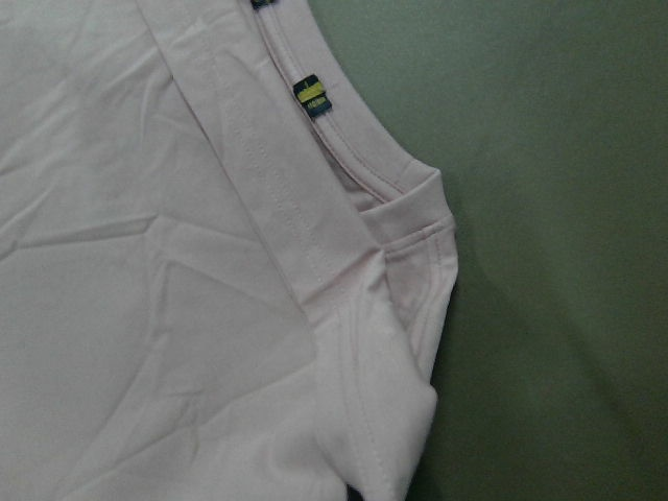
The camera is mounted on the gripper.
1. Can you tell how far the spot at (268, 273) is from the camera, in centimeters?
I'd estimate 21.8 centimeters.
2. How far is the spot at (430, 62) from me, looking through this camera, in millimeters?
Around 210 millimeters.
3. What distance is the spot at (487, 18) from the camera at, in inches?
8.2 inches, roughly.
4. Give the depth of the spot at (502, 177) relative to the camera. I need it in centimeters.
The camera is 20.6 centimeters from the spot at (502, 177).
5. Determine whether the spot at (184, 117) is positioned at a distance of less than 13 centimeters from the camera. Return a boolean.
false
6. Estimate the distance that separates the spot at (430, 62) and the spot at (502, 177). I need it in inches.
~2.3 inches
